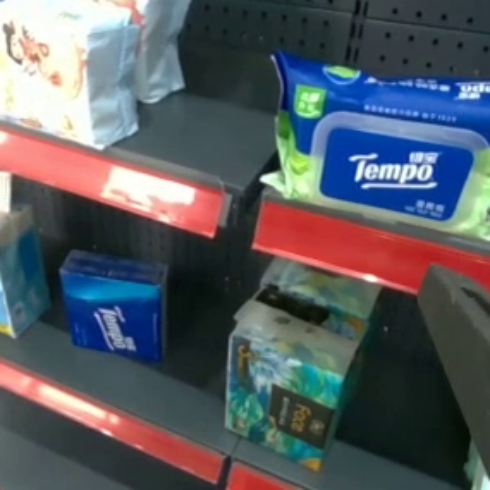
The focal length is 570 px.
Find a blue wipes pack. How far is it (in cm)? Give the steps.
Location: (425, 143)
Endpoints: (426, 226), (442, 77)
Apparent size = sqrt((442 - 426)^2 + (226 - 77)^2) = 150 px
Actual size: about 10.2 cm
Depth = focal length * actual size / apparent size = 570 * 10.2 / 150 = 38.8 cm
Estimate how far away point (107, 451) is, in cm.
125.2
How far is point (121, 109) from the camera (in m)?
0.52
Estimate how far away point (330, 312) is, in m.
0.66
